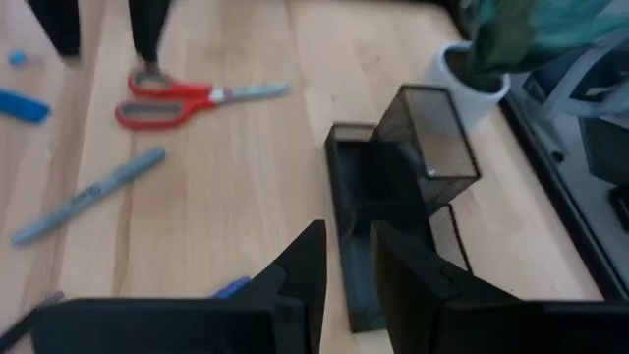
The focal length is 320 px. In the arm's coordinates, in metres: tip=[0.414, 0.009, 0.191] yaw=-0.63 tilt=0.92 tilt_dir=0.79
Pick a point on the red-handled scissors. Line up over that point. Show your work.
Red-handled scissors: at (182, 100)
Where the gripper would land: (285, 316)
Offset right in the picture ≈ -0.127 m
Offset up in the picture ≈ 0.211 m
Picture right, in the arm's axes = (cos(yaw), sin(yaw)) = (cos(-0.63), sin(-0.63)) = (0.808, -0.589)
Picture up, in the arm's axes = (-sin(yaw), cos(yaw)) = (0.589, 0.808)
Move = offset right × picture right + offset up × picture up = -0.127 × (0.808, -0.589) + 0.211 × (0.589, 0.808) = (0.022, 0.245) m
Target = tip + move = (0.414, 0.009) + (0.022, 0.245) = (0.436, 0.254) m
Distance to move = √(0.022² + 0.245²) = 0.246 m
Lined up already (within 0.02 m)? 0.246 ≥ 0.02, so no
